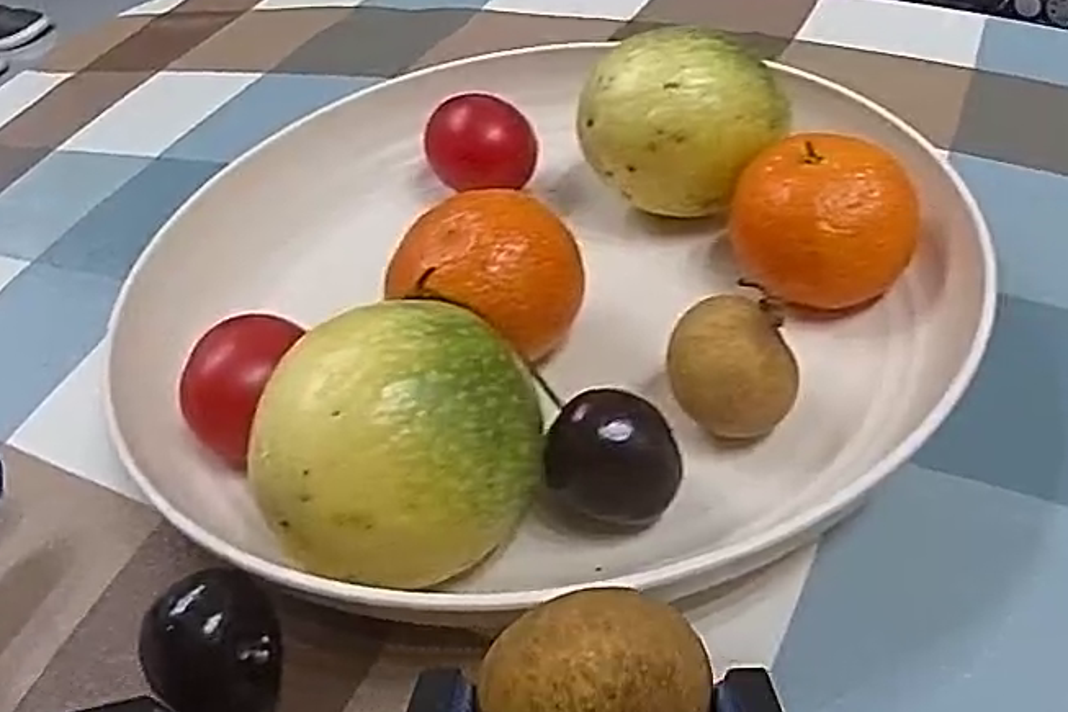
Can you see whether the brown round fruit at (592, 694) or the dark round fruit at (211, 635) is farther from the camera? the dark round fruit
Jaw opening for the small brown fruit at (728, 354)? 2.3 cm
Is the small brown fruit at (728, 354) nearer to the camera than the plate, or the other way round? the small brown fruit
